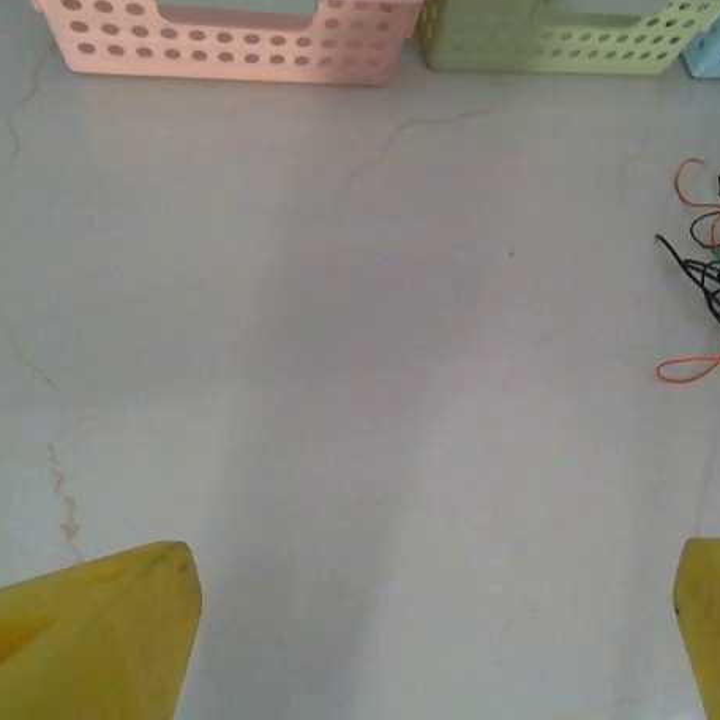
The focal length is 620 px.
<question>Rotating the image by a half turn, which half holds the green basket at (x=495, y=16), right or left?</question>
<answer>left</answer>
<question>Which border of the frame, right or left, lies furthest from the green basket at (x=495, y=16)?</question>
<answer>left</answer>
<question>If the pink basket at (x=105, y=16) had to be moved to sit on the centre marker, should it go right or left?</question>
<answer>right</answer>
